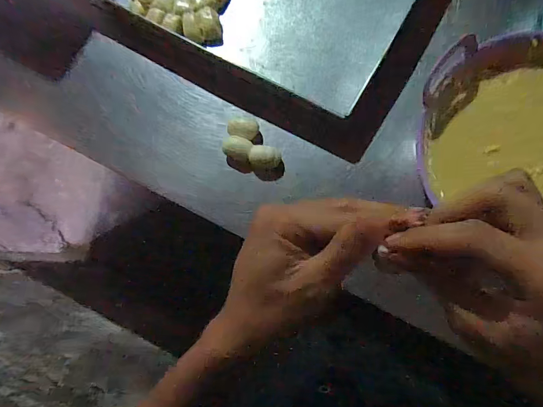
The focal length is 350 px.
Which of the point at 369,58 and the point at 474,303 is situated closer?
the point at 474,303

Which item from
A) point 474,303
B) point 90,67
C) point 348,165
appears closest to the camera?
point 474,303

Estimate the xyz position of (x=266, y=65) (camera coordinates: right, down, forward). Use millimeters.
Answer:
(-6, -222, 591)

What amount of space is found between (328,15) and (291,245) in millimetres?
521

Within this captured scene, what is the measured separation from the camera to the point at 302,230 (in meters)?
0.205

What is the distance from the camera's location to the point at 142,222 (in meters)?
0.699

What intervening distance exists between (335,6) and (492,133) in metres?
0.332

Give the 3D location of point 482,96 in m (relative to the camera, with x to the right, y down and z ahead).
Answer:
(0.274, -0.137, 0.444)

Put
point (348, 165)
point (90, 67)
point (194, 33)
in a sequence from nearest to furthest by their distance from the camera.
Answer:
point (348, 165)
point (194, 33)
point (90, 67)

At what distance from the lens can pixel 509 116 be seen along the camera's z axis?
437 mm

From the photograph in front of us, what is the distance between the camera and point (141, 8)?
2.017 feet

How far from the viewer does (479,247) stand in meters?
0.171

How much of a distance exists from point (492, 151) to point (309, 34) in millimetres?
345

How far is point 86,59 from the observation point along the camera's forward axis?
2.267 ft

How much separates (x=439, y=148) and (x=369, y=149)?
0.116 m

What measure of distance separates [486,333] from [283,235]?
0.410 ft

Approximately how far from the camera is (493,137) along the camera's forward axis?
440 millimetres

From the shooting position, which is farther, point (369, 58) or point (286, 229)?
point (369, 58)

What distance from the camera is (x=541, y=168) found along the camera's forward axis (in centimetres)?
41.7

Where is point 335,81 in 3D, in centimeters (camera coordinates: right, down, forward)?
(10.5, -19.2, 56.8)

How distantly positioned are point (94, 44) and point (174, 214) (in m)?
0.324

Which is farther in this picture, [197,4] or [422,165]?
[197,4]

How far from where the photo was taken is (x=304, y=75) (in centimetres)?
58.1
